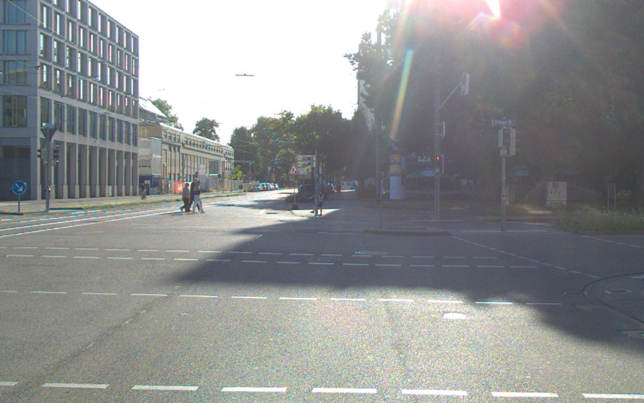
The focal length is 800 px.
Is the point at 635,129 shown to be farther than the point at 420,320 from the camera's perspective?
Yes

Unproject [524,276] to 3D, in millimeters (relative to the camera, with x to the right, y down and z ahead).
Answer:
(3688, 1303, 14387)

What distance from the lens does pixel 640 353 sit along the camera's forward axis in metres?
7.75

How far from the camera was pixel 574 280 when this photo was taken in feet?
45.3

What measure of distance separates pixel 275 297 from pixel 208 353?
393 centimetres

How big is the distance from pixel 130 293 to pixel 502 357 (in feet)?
19.7

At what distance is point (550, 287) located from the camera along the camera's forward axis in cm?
1291

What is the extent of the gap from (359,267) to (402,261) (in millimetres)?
1604

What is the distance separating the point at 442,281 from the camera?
44.8 feet

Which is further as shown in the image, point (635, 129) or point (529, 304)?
point (635, 129)

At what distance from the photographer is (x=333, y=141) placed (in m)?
76.4

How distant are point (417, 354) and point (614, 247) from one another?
13747 millimetres

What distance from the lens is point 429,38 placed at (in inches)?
1816

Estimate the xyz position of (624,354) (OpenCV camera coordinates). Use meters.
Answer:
(3.00, 1.44, 7.75)

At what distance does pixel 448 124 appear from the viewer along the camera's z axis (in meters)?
44.2

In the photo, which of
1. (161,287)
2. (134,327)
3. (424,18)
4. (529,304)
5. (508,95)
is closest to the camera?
(134,327)

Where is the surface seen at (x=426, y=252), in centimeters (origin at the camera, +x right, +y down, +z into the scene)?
(247, 115, 1885)

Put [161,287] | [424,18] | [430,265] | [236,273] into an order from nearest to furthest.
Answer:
[161,287], [236,273], [430,265], [424,18]

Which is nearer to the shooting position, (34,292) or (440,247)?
(34,292)

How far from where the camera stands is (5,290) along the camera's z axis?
11.7m

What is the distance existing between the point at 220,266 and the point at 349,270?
247 centimetres

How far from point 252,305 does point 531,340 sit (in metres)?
3.88

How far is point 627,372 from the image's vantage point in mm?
6940
